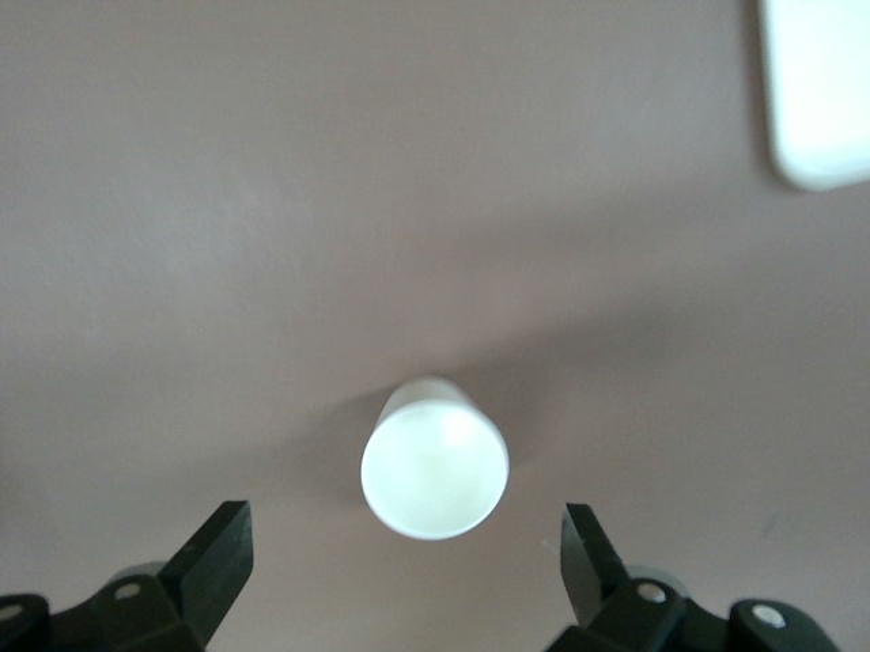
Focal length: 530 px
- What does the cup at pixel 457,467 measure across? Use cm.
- 7.6 cm
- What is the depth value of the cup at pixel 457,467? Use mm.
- 271 mm
